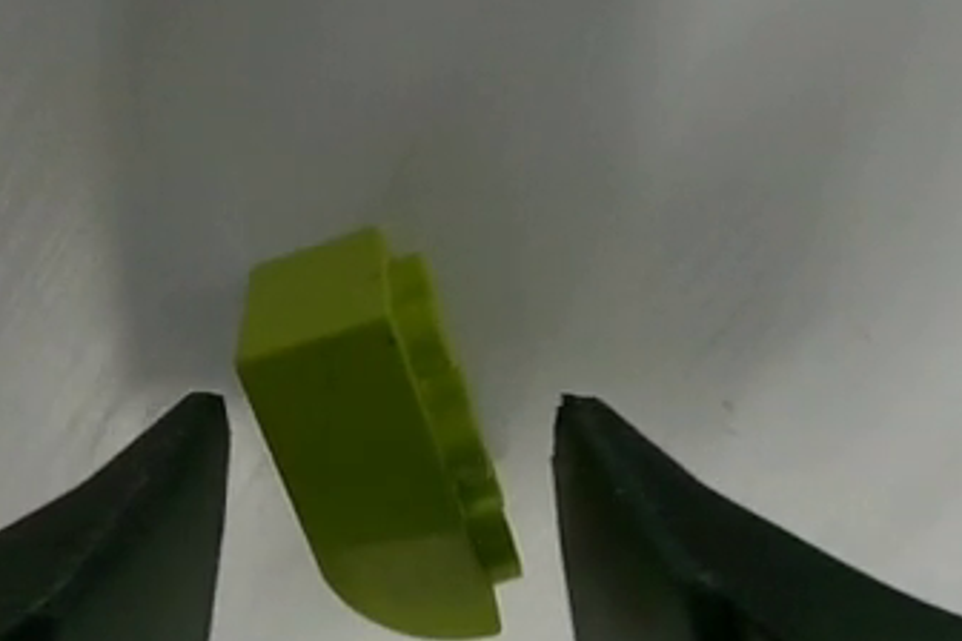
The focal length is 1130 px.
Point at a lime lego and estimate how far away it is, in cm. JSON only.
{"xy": [365, 433], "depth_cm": 13.0}
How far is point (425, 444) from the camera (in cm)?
13.1
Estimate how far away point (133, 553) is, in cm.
9.5
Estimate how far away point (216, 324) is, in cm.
15.7
